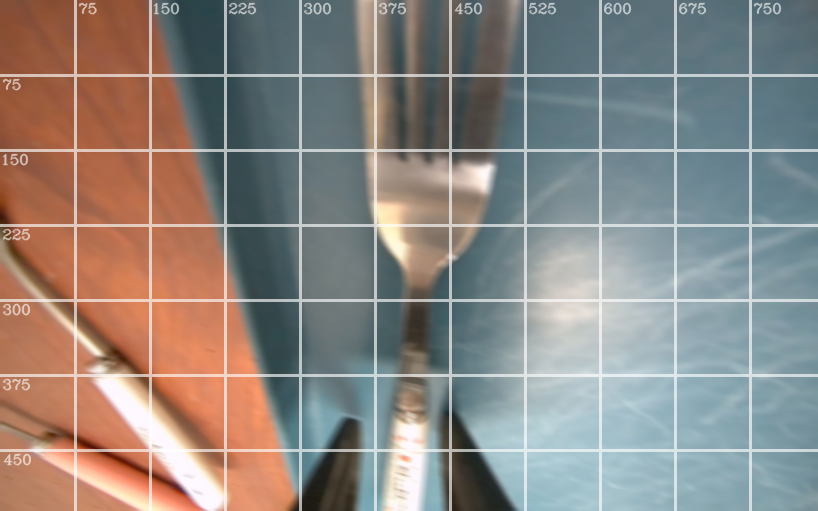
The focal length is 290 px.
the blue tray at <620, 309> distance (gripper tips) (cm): 7.0
